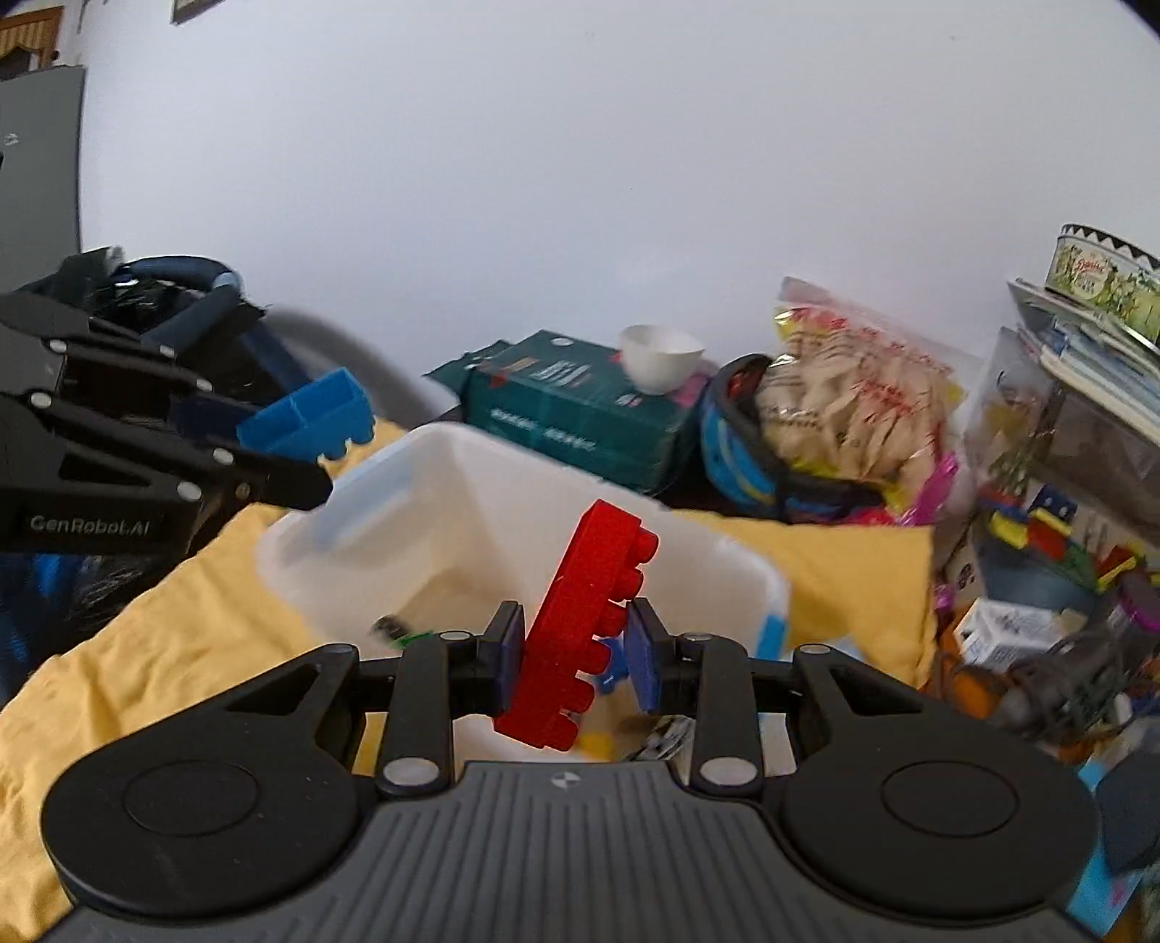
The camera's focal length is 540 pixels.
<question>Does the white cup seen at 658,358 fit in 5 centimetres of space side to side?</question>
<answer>Nope</answer>
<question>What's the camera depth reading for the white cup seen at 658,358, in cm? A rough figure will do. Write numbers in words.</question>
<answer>Fifty-nine centimetres</answer>
